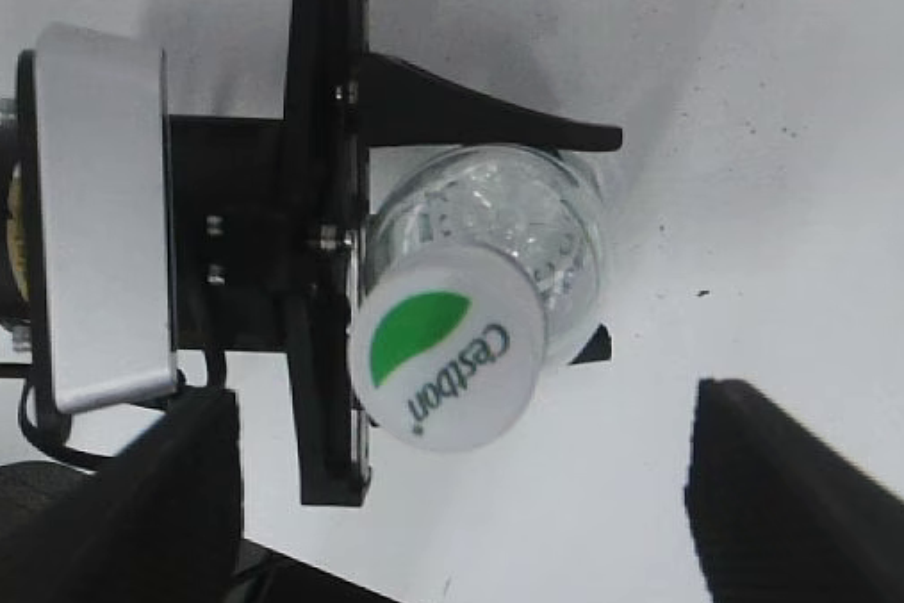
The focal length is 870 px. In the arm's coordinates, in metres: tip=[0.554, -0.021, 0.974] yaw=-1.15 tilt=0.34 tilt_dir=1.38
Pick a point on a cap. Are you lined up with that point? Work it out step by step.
Cap: pixel (446, 346)
Where the gripper would land: (496, 404)
Gap right in the image: about -0.008 m
Gap up in the image: about 0.009 m
Image right, in the arm's axes = (cos(yaw), sin(yaw)) = (cos(-1.15), sin(-1.15)) = (0.408, -0.913)
Image up, in the arm's axes = (-sin(yaw), cos(yaw)) = (0.913, 0.408)
Move = gap right * image right + gap up * image up = -0.008 * (0.408, -0.913) + 0.009 * (0.913, 0.408) = (0.005, 0.011) m
New position = tip + move = (0.554, -0.021) + (0.005, 0.011) = (0.559, -0.010) m
Distance to move = sqrt(0.005^2 + 0.011^2) = 0.012 m
Lined up (within 0.02 m)? 0.012 < 0.02, so yes
